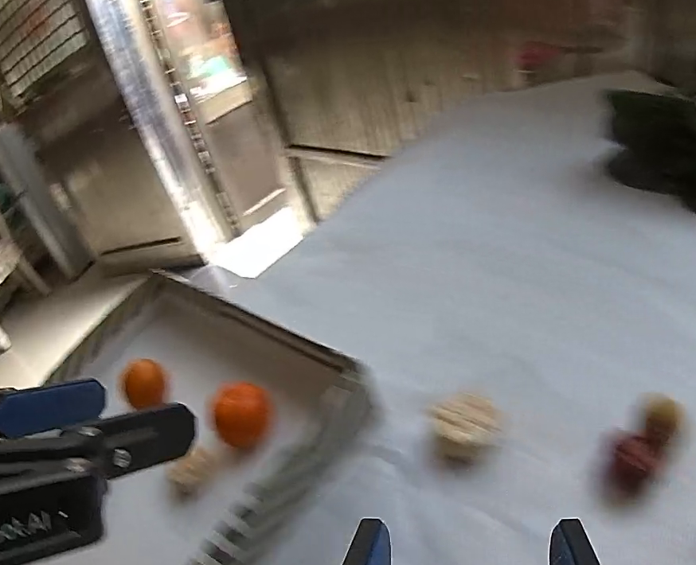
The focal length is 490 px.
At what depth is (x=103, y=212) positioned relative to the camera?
2136 mm

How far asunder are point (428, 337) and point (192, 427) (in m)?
0.15

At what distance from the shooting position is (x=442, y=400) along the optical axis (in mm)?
232

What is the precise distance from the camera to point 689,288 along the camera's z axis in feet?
0.79

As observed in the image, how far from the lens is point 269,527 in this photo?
0.624 feet

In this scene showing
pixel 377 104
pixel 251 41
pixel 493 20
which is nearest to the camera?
pixel 493 20

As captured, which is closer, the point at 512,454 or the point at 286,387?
the point at 512,454

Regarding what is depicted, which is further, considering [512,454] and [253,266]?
[253,266]

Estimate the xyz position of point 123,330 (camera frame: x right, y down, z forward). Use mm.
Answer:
(-173, 26, 349)

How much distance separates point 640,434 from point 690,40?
0.50 metres

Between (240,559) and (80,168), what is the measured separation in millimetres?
2269

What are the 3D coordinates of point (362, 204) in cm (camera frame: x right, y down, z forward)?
(1.0, -6.5, 40.7)

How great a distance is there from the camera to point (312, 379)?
0.26 m

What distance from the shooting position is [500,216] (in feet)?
1.12

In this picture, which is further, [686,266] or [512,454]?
[686,266]

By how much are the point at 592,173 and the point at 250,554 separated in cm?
36.2

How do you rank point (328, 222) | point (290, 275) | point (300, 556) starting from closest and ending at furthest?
point (300, 556) < point (290, 275) < point (328, 222)

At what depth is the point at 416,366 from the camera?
0.833 ft

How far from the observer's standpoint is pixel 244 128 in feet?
6.58

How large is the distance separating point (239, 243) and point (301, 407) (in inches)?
75.59

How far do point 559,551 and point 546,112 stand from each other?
19.06 inches

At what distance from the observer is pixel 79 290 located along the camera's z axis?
7.906 feet

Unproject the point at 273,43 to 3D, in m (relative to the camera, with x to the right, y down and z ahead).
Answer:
(-0.182, -0.521, 0.970)
